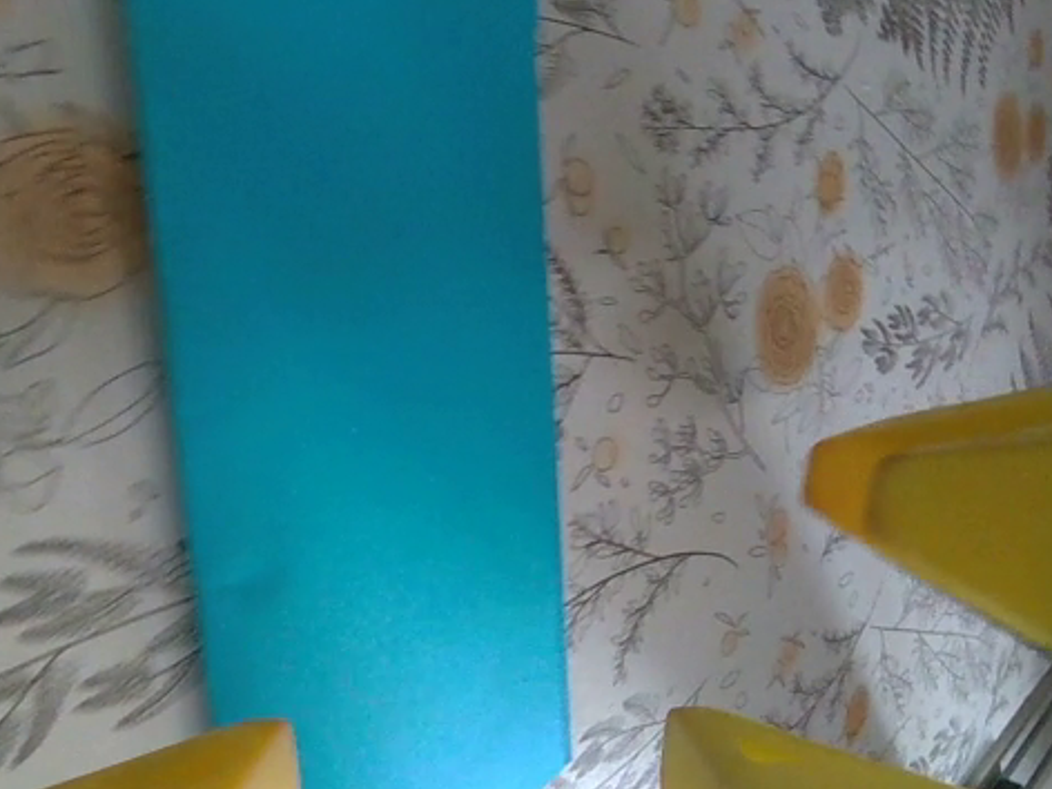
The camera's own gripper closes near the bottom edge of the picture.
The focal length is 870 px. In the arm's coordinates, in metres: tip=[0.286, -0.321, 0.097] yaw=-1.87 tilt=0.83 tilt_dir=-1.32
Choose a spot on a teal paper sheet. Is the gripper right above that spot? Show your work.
Teal paper sheet: at (335, 52)
Going straight down, the gripper lands at: (172, 620)
Gap right in the image: about 0.032 m
Gap up in the image: about 0.104 m
Image right, in the arm's axes = (cos(yaw), sin(yaw)) = (cos(-1.87), sin(-1.87)) = (-0.295, -0.956)
Image up, in the arm's axes = (-sin(yaw), cos(yaw)) = (0.956, -0.295)
Move = gap right * image right + gap up * image up = 0.032 * (-0.295, -0.956) + 0.104 * (0.956, -0.295) = (0.090, -0.061) m
New position = tip + move = (0.286, -0.321) + (0.090, -0.061) = (0.376, -0.382) m
Length of the move = sqrt(0.090^2 + (-0.061)^2) = 0.109 m
Lined up (within 0.02 m)? 0.109 >= 0.02, so no
